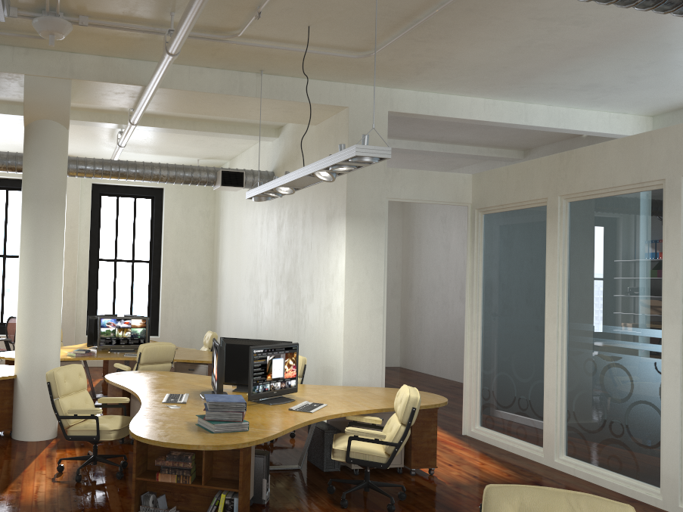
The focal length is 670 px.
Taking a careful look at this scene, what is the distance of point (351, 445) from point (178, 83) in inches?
179

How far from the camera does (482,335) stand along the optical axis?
910 centimetres

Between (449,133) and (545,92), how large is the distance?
243cm

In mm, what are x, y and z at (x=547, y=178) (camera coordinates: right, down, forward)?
(2243, -867, 8046)

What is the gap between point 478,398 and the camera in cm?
907

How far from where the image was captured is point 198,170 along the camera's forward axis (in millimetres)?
10584

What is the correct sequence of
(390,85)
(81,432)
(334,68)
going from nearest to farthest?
(81,432)
(334,68)
(390,85)

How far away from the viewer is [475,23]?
6.77 m

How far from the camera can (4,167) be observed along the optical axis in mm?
9365

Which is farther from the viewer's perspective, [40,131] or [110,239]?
[110,239]

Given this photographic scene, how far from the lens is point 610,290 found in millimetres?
7298

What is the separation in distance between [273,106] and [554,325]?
415 centimetres

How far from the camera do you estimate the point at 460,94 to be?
30.3ft

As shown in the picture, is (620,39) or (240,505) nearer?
(240,505)

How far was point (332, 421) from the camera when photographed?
7252 millimetres

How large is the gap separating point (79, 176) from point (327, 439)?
5806 mm

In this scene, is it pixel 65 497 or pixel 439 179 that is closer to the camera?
pixel 65 497

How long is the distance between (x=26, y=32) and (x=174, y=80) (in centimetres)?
175

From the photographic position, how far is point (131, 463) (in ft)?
21.5

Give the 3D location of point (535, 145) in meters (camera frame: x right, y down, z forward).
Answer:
(3.30, -1.92, 12.51)

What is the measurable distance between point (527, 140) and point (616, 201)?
16.5 feet

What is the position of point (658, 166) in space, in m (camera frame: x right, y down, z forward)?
(2.83, -0.82, 6.77)

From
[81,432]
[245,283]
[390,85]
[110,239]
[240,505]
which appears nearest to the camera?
[240,505]
